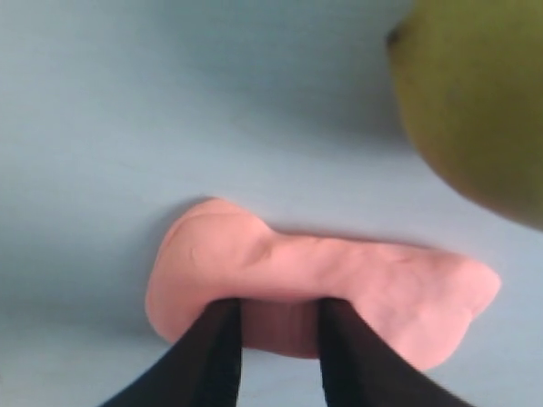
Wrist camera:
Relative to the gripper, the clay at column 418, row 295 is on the right.
